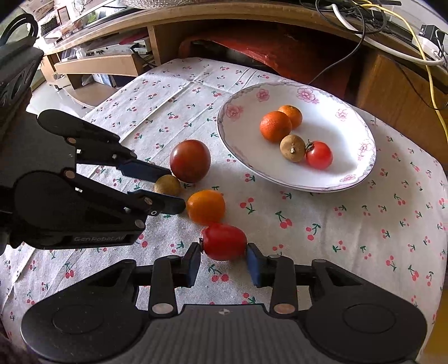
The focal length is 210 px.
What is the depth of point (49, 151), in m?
0.103
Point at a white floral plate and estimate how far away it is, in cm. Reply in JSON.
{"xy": [330, 121], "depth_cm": 23.7}
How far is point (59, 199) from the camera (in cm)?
9.0
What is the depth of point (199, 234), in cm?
18.4
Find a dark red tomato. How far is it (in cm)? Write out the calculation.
Location: (224, 242)
Opposite edges: (202, 242), (247, 242)
Size in pixels = 247 - 202 = 45 px
True size: about 3.2 cm
Distance from the camera = focal length * true size / size in pixels = 210 * 3.2 / 45 = 14.9 cm
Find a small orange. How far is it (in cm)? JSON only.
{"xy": [276, 125], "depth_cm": 20.6}
